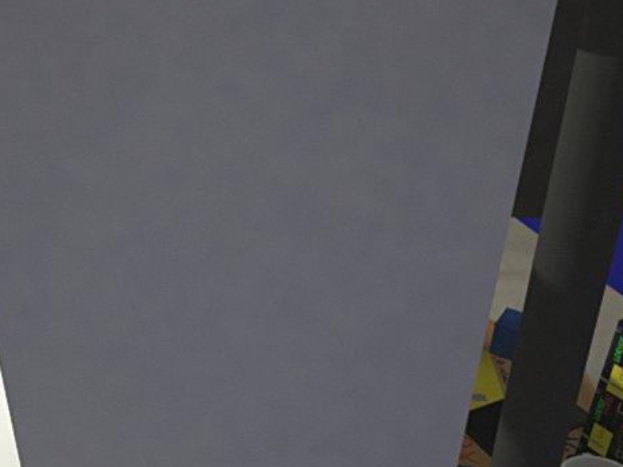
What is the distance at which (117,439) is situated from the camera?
1.446 ft

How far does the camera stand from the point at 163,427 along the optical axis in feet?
1.40

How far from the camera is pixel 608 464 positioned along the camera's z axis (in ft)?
1.99

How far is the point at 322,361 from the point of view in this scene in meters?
0.38

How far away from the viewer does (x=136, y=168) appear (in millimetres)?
350

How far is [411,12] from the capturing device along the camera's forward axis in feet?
0.96

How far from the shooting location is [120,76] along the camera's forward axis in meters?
0.33

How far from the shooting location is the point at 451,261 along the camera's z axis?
33.8 cm
